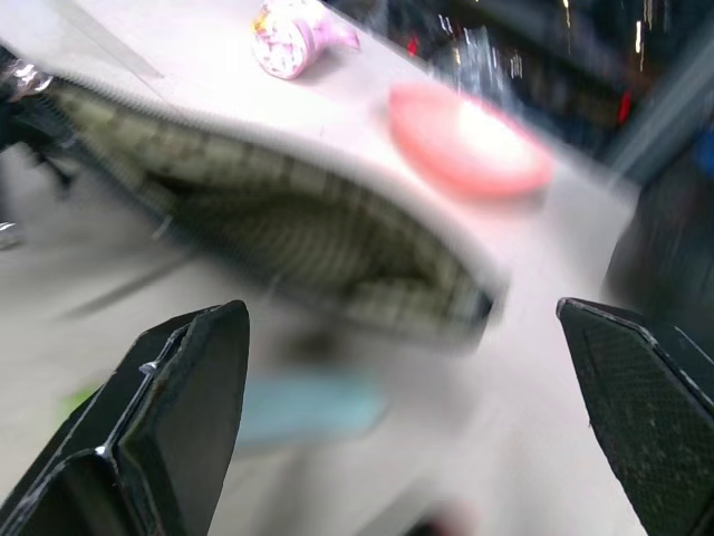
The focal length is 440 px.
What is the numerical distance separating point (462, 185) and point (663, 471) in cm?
30.0

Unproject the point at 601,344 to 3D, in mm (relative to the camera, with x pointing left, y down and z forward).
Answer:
(-47, 14, 83)

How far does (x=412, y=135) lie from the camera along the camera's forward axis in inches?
14.56

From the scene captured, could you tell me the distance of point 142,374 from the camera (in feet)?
0.212

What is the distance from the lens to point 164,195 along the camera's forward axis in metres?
0.174

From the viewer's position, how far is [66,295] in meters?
0.181

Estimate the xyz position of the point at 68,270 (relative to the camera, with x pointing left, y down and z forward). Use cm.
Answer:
(12.2, 0.1, 18.9)

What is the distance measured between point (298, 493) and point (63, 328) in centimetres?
11.1

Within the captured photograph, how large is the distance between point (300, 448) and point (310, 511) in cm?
2.2

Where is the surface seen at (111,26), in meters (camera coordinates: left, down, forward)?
(0.206, -0.208, 0.374)

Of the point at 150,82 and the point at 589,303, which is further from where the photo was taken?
the point at 150,82

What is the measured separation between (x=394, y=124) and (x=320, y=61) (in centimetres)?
12.6

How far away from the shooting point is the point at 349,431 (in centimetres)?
17.3

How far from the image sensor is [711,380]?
0.206 feet

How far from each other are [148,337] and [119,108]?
0.104 m

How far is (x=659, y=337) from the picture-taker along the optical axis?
0.072 m

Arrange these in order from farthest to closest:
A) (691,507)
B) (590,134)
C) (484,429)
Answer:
(590,134) > (484,429) > (691,507)

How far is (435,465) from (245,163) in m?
0.133

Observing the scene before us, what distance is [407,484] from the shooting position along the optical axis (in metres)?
0.164

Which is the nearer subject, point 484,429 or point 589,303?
point 589,303

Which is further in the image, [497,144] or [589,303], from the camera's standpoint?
[497,144]

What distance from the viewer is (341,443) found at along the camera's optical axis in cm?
16.9

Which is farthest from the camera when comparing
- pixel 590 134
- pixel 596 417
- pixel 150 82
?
pixel 590 134
